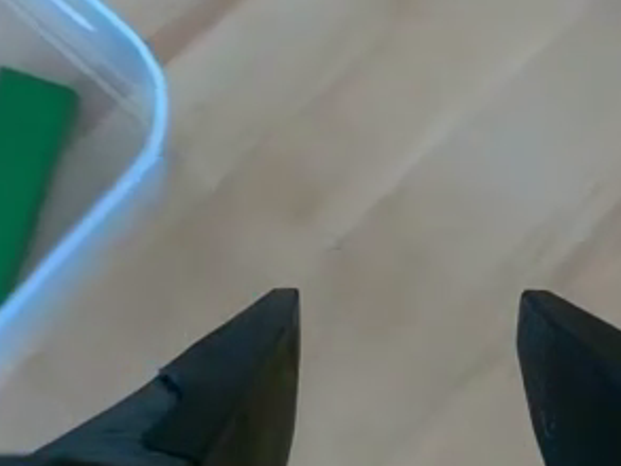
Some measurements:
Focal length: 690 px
**Can you tell how far the spot at pixel column 280, row 134 is from the camera (centimeters)? Use a full sentence.**
Along the camera's viewing axis, the spot at pixel column 280, row 134 is 25.1cm out.

**What depth would a depth sensor at the camera report for the spot at pixel column 386, row 445 (centimeters)? Use a full sentence.**
Looking through the camera, the spot at pixel column 386, row 445 is about 25.1cm away.

**From this vantage point, how far off is the spot at pixel column 607, row 1 (centimeters)? Use a full sentence.**
Relative to the camera, the spot at pixel column 607, row 1 sits at a depth of 25.9cm.

**Estimate how far from the lens the spot at pixel column 143, row 439 is. Answer in centimeters. Use a full sentence.**
In camera coordinates, the spot at pixel column 143, row 439 has a depth of 6.3cm.

**Check whether the distance from the camera to the spot at pixel column 605, row 142 exceeds 40cm. Return a boolean.**
False

**Would you say the spot at pixel column 374, row 308 sits under 10cm away from the camera? Return a boolean.**
False

